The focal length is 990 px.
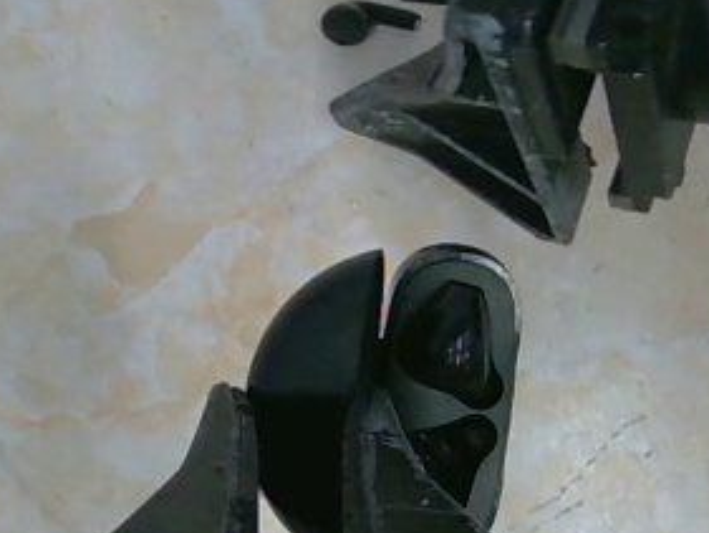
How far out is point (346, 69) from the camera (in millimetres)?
319

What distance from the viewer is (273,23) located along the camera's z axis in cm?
31.6

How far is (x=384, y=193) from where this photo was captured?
31.8cm

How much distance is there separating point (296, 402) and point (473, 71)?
96mm

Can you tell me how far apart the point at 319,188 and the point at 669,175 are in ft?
0.386

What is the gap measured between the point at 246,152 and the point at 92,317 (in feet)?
0.230

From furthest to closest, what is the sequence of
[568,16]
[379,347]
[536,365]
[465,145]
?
1. [536,365]
2. [465,145]
3. [568,16]
4. [379,347]

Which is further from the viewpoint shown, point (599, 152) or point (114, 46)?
point (599, 152)

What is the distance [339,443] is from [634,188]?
5.11 inches

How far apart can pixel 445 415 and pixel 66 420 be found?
18.1cm

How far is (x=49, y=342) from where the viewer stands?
0.297m

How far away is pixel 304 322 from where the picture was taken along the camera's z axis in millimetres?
138

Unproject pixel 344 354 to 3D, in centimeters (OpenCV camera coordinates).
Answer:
(-0.2, 1.2, 13.5)

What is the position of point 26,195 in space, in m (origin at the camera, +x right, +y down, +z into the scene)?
(-0.101, -0.022, 0.299)

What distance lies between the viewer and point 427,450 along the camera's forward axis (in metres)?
0.150

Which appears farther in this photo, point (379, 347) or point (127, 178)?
point (127, 178)

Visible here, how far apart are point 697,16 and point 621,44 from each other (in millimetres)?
25

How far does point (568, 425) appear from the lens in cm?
32.4

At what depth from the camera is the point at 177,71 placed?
1.015 ft

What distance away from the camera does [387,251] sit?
31.7 cm

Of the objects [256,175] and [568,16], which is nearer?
[568,16]

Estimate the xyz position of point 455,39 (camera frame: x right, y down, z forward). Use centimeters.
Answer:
(1.9, -4.3, 18.9)

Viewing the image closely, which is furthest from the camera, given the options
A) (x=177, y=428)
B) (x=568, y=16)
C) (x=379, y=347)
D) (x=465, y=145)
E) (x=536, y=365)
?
(x=536, y=365)
